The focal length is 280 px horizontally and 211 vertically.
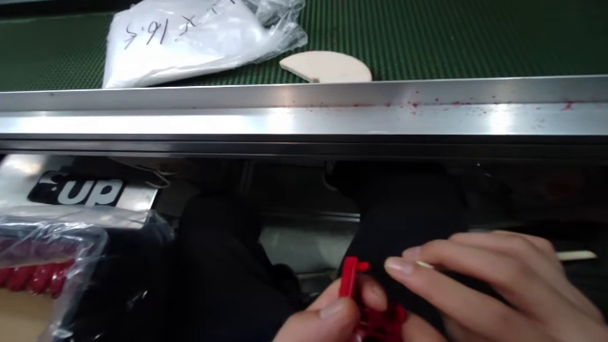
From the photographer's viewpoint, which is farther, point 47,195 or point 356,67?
point 47,195

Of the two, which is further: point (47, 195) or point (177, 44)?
point (47, 195)

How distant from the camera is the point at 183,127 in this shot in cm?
25.0

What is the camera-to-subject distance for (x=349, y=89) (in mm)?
240

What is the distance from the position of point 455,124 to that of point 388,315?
0.600ft

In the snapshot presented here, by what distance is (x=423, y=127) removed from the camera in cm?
23.4

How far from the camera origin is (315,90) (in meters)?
0.243

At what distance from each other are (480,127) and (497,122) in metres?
0.014

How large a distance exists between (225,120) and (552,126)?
0.869ft

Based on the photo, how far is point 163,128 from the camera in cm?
25.0

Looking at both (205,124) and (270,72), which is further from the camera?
(270,72)

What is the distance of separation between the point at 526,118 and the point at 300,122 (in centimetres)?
17.9

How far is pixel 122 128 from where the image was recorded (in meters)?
0.251

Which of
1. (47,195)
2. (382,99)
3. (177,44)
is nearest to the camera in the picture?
(382,99)

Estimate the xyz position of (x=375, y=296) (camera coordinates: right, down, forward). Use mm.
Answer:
(35, 82, 156)

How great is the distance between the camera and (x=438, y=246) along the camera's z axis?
16.6 cm

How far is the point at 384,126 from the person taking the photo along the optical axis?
238mm

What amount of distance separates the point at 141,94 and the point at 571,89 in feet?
1.208

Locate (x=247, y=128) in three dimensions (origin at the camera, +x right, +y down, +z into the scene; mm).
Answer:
(-53, -52, 247)

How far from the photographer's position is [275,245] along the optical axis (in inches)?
47.25

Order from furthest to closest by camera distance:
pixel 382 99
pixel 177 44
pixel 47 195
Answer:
pixel 47 195 → pixel 177 44 → pixel 382 99

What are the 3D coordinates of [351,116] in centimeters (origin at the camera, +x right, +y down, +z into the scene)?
(4.1, -6.4, 24.2)

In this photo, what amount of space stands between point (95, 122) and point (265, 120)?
172 mm
